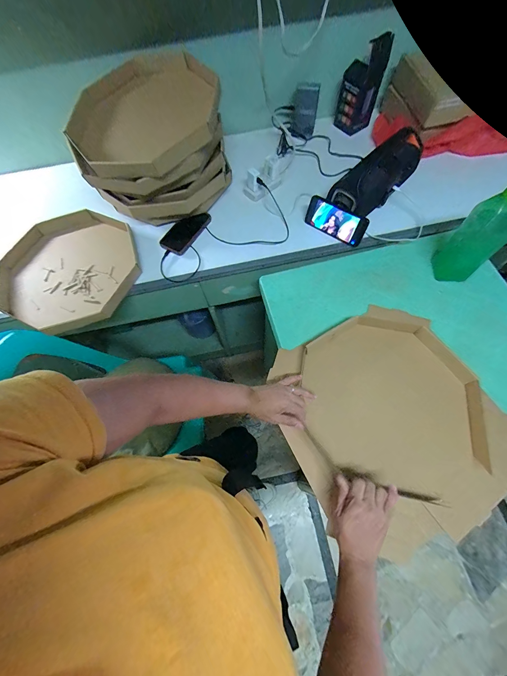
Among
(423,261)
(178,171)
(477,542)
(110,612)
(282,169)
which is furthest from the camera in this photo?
(477,542)

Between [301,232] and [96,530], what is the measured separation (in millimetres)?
766

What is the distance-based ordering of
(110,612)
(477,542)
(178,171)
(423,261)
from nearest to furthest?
(110,612) < (178,171) < (423,261) < (477,542)

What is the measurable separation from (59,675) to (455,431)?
0.682m

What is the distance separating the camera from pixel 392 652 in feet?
3.136

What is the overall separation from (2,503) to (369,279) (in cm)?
73.6

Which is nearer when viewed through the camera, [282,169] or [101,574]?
[101,574]

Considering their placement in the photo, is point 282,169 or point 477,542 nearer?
point 282,169

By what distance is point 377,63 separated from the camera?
29.83 inches

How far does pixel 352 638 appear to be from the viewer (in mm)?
329

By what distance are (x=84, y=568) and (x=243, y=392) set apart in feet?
1.258

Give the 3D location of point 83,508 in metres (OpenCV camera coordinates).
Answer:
(-0.105, 0.105, 0.171)

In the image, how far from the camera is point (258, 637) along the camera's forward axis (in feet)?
0.643

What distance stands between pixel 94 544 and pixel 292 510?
116.7cm

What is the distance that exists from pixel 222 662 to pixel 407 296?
74.6 centimetres

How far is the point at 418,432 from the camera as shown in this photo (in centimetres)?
60.3

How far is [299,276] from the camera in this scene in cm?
72.2

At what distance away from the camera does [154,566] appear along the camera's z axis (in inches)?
7.05

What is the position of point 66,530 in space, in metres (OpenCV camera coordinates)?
(-0.102, 0.105, 0.151)

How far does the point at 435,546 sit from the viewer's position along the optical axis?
1072 mm

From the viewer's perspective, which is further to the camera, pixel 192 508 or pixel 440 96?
pixel 440 96

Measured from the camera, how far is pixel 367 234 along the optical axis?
754 millimetres

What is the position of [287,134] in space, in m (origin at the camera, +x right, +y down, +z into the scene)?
(0.107, -0.649, 0.883)
